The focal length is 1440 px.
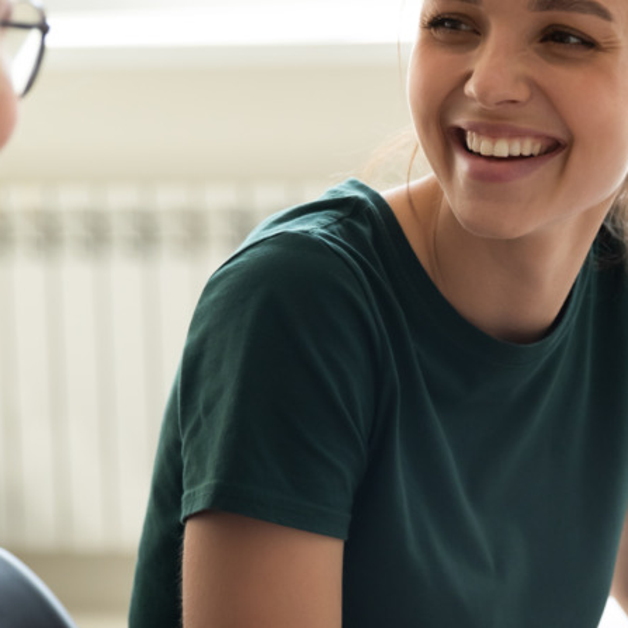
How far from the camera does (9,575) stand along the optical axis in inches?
46.9

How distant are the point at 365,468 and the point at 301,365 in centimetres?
10

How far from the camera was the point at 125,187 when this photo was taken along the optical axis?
262 centimetres

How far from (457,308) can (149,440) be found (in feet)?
5.51

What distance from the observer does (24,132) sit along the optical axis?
274 cm

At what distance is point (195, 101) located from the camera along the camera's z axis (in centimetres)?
266

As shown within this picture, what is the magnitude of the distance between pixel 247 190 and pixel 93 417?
529 millimetres

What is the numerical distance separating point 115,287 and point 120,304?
33mm

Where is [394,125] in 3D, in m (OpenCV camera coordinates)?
(0.15, -0.34, 2.63)

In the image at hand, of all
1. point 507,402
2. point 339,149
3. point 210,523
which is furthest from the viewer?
point 339,149

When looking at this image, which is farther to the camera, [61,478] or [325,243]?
[61,478]

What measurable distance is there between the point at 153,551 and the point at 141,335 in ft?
5.27

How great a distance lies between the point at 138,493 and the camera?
2741 millimetres

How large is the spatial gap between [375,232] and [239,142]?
5.32ft

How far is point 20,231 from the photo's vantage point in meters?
2.69

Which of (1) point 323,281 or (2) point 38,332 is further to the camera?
(2) point 38,332

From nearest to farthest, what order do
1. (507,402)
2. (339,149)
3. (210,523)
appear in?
(210,523), (507,402), (339,149)

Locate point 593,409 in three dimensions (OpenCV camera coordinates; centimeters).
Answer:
(23, 8, 117)

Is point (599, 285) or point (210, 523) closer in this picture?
point (210, 523)

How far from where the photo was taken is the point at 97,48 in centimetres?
264

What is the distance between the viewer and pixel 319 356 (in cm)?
97

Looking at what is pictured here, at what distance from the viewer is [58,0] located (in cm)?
291

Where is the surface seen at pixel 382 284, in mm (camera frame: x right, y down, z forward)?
(50, -21, 1041)
